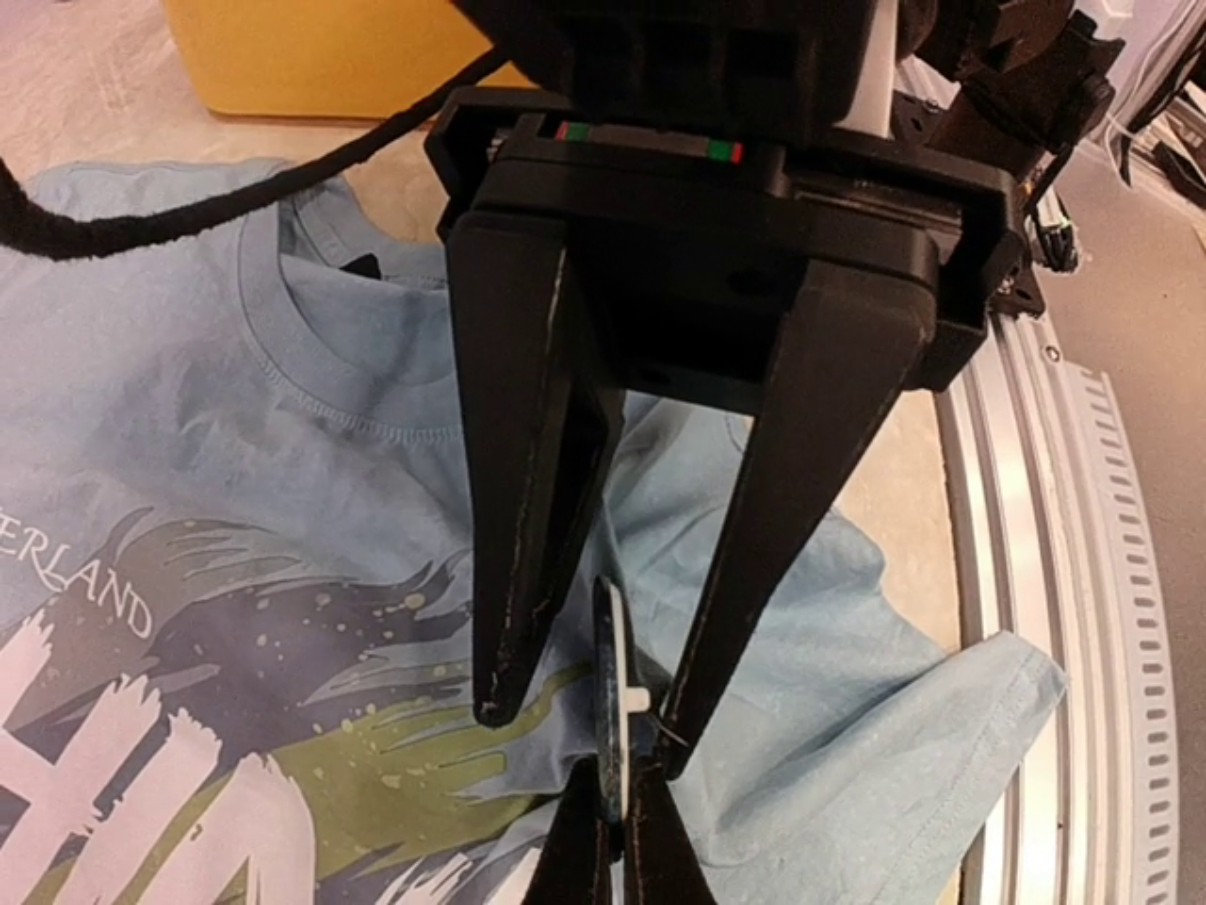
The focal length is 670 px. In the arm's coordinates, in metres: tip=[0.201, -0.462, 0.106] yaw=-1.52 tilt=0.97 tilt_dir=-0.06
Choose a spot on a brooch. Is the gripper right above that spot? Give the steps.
Brooch: pixel (617, 681)
Going straight down, the gripper lands at: (562, 788)
Offset right in the picture ≈ 0.001 m
Offset up in the picture ≈ 0.016 m
Picture right, in the arm's axes = (cos(yaw), sin(yaw)) = (cos(-1.52), sin(-1.52)) = (0.051, -0.999)
Picture up, in the arm's axes = (-sin(yaw), cos(yaw)) = (0.999, 0.051)
Move = offset right × picture right + offset up × picture up = 0.001 × (0.051, -0.999) + 0.016 × (0.999, 0.051) = (0.016, 0.000) m
New position = tip + move = (0.201, -0.462) + (0.016, 0.000) = (0.217, -0.462) m
Distance to move = √(0.016² + 0.000²) = 0.016 m
Lined up (within 0.02 m)? 0.016 < 0.02, so yes
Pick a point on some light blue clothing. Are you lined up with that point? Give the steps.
Light blue clothing: pixel (228, 378)
Going straight down, the gripper lands at: (562, 788)
Offset right in the picture ≈ -0.125 m
Offset up in the picture ≈ 0.133 m
Picture right, in the arm's axes = (cos(yaw), sin(yaw)) = (cos(-1.52), sin(-1.52)) = (0.051, -0.999)
Picture up, in the arm's axes = (-sin(yaw), cos(yaw)) = (0.999, 0.051)
Move = offset right × picture right + offset up × picture up = -0.125 × (0.051, -0.999) + 0.133 × (0.999, 0.051) = (0.126, 0.132) m
New position = tip + move = (0.201, -0.462) + (0.126, 0.132) = (0.327, -0.330) m
Distance to move = √(0.126² + 0.132²) = 0.182 m
Lined up (within 0.02 m)? 0.182 ≥ 0.02, so no
